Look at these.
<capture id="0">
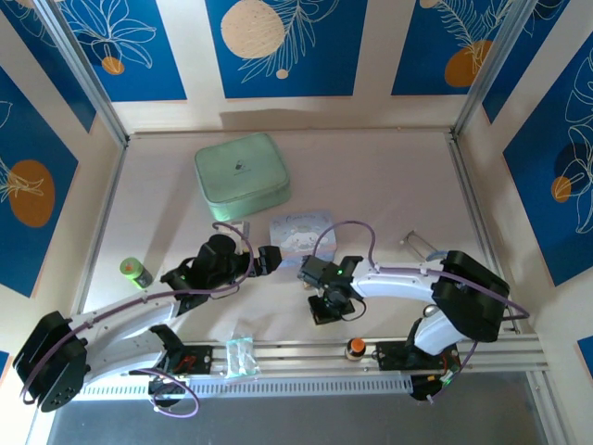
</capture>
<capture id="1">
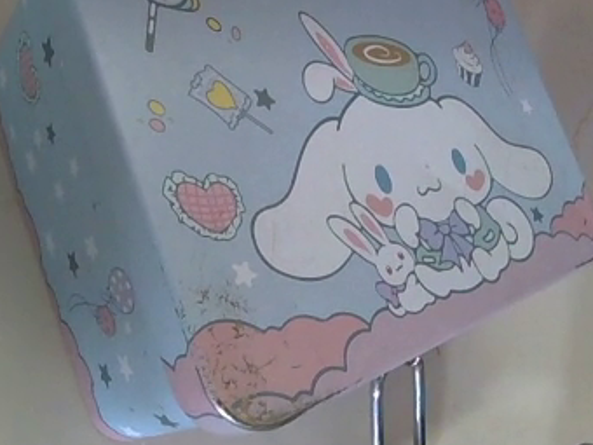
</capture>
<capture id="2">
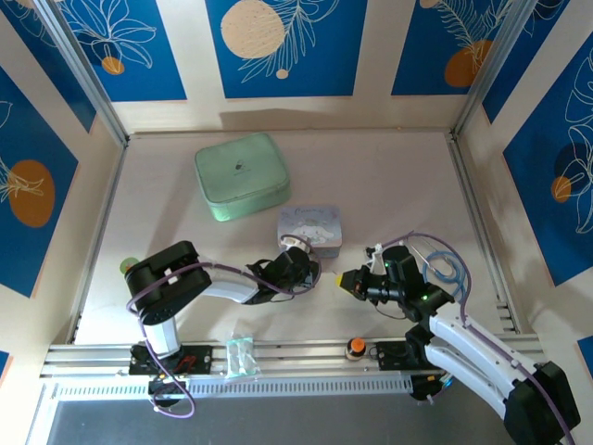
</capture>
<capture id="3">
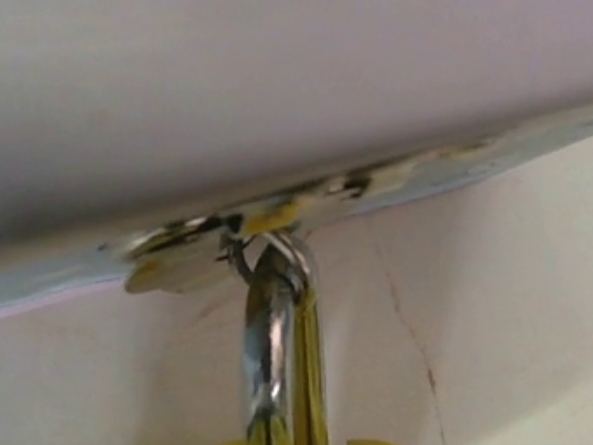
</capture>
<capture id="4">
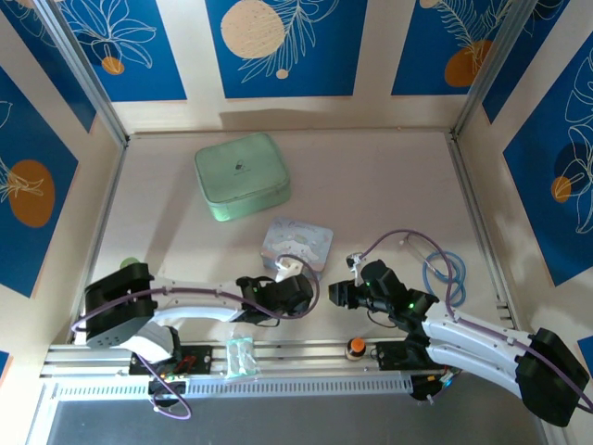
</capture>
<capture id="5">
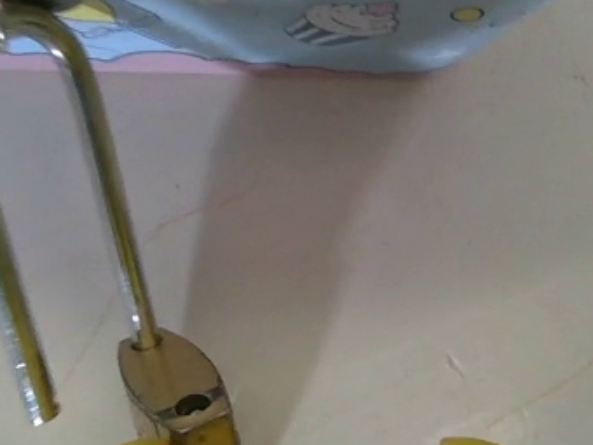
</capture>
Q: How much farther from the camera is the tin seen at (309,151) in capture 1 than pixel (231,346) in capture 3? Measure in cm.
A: 6.9 cm
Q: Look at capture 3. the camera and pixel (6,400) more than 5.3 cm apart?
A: yep
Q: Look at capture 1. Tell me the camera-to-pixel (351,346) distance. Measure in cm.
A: 16.1 cm
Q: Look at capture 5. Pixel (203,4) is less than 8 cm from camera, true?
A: nope
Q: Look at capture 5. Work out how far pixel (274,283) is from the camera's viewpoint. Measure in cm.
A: 13.0 cm
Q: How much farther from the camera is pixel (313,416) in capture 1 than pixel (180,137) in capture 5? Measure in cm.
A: 11.0 cm
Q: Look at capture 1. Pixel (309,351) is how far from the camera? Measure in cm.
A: 15.4 cm
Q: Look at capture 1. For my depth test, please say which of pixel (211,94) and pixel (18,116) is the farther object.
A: pixel (18,116)
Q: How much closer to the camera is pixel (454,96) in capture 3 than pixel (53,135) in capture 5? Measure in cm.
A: 8.6 cm
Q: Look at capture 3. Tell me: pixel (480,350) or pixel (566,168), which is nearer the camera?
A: pixel (480,350)
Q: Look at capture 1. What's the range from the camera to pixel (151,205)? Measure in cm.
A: 14.3 cm
